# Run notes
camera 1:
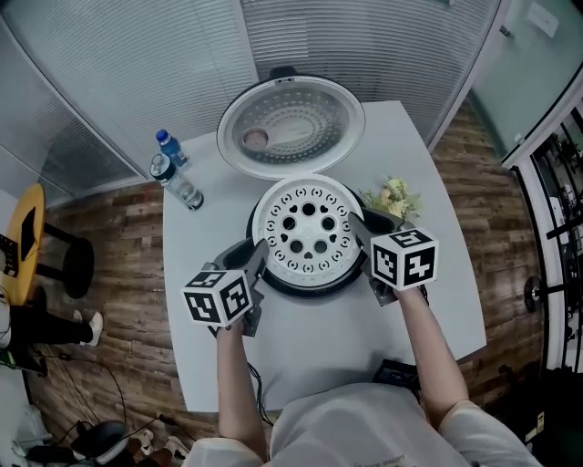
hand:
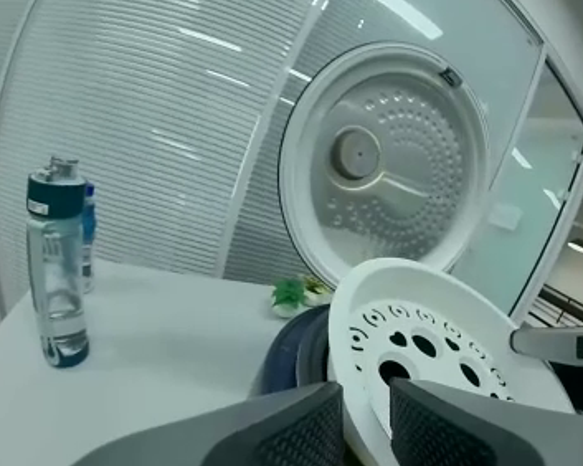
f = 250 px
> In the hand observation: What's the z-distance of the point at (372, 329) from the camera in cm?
~14.6 centimeters
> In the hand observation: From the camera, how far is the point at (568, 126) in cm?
~101.0 centimeters
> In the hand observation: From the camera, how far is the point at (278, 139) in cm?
~88.2 centimeters
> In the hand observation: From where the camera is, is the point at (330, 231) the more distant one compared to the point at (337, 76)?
yes
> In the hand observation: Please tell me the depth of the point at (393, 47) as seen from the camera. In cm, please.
~18.6 centimeters
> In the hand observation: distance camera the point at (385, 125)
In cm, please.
~21.8 centimeters
